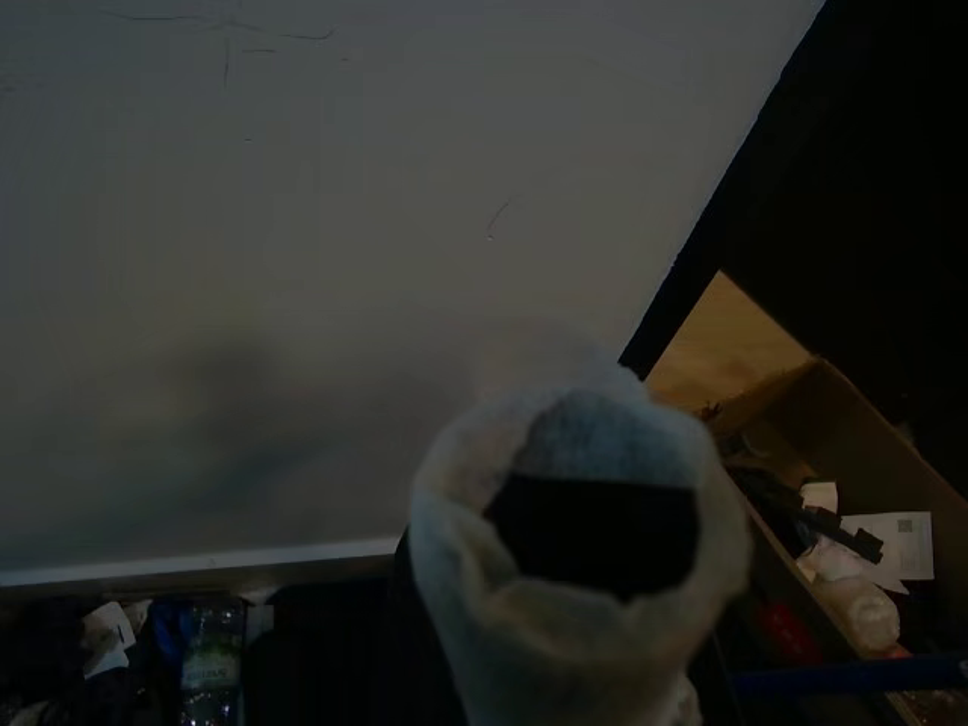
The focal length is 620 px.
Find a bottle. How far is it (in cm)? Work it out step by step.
Location: (214, 654)
Endpoints: (183, 660), (240, 664)
Apparent size = √((240 - 183)² + (664 - 660)²) = 57 px
Actual size ≈ 5.2 cm
Depth = focal length × actual size / apparent size = 620 × 5.2 / 57 = 56.6 cm
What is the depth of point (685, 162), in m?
0.324
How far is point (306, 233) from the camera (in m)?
0.313
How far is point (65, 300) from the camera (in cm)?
31.6
